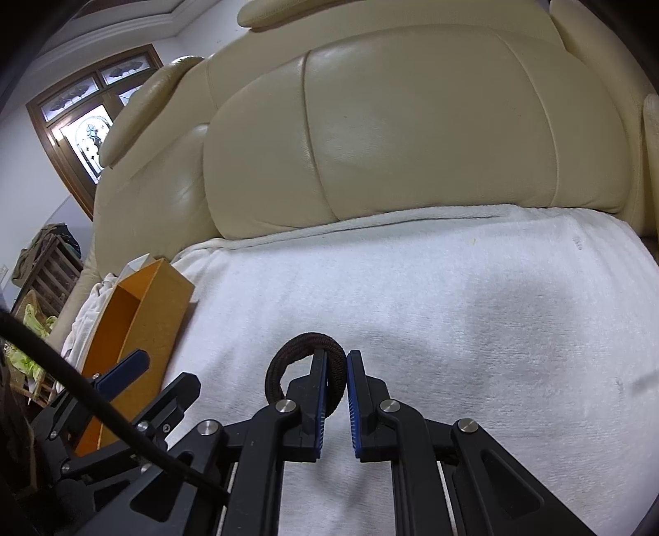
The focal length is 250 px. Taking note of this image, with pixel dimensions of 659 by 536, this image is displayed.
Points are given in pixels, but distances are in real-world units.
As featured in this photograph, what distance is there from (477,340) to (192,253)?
0.43 meters

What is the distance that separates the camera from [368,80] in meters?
0.20

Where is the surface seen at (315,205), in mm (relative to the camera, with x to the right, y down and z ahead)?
(-21, -98, 282)

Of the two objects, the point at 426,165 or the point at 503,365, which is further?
the point at 426,165

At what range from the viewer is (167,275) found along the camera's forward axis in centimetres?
25.6

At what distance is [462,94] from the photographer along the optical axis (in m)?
0.18

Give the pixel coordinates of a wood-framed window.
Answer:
(89, 124)

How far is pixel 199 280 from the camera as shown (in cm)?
33.1

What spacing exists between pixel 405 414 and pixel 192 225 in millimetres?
474

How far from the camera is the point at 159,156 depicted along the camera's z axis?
43.6 cm

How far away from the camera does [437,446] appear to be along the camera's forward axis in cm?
6.1

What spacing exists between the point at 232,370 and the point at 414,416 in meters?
0.17

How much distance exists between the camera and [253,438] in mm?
61

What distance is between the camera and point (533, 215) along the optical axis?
19.7 cm

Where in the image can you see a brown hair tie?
(307, 367)

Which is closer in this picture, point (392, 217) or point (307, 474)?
point (307, 474)

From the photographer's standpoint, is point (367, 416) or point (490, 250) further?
point (490, 250)

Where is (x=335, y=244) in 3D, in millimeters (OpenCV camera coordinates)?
(2, -49, 270)

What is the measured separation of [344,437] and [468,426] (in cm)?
9.7
